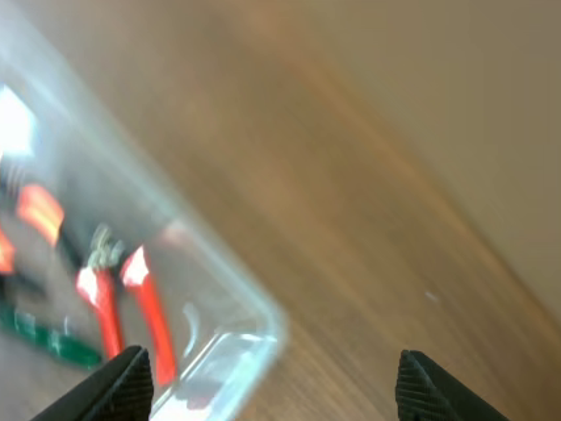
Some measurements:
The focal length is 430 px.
Okay, pixel (516,198) versus pixel (212,271): which one's closer to the camera? Tell me briefly.
Should be pixel (212,271).
Tell me the distance from the camera to pixel (53,88). Tell me briefly.
The depth is 13.3 inches.
How far away does pixel (516,230) sit from the point where this was shot? Tell me briefly.
18.5 inches, roughly.
Distance, pixel (516,230) to pixel (181,371)? Tell me briefly.
Around 14.9 inches.
Looking at this photo, what's the depth of pixel (181,371)? Tell me briefly.
It's about 12.8 inches away.
what is distance of pixel (213,379) to the camera
Tell me briefly.
The camera is 13.1 inches from pixel (213,379).
